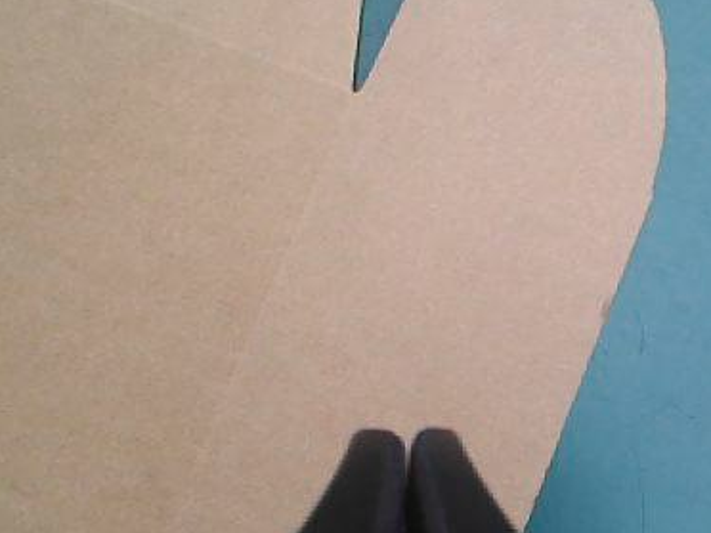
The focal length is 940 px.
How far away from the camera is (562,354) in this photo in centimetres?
28.4

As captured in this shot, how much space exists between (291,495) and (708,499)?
12.3cm

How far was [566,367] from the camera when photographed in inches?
11.13

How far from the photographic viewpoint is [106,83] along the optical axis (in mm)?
320

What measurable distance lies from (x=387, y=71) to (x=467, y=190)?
0.048 metres

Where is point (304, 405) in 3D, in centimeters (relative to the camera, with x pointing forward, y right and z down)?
(29.3, -1.6, 4.3)

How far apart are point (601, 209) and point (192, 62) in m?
0.142

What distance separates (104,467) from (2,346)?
0.052m

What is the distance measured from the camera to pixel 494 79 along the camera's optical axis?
0.300m

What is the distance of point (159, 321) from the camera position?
0.304m

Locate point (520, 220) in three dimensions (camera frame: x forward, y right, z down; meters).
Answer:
(0.292, 0.051, -0.014)

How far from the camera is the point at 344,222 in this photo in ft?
0.983

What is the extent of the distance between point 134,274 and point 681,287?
172 mm

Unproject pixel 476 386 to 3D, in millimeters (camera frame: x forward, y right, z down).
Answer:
(286, 37, 37)

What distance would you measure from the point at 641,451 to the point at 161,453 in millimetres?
146

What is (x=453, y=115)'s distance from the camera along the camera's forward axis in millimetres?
300

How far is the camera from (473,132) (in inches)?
11.75

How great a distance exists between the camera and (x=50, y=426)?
0.304m
